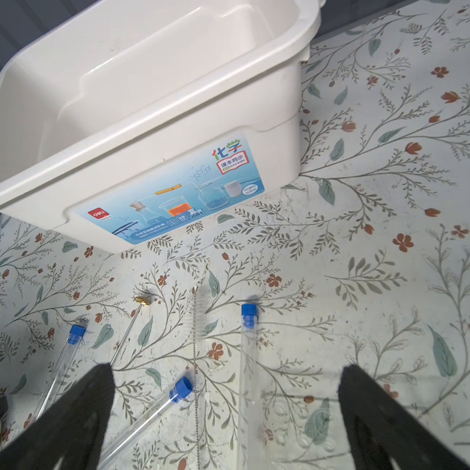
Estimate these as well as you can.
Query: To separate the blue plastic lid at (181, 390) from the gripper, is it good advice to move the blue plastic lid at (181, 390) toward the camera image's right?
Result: no
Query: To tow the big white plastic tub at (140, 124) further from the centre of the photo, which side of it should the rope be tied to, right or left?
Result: left
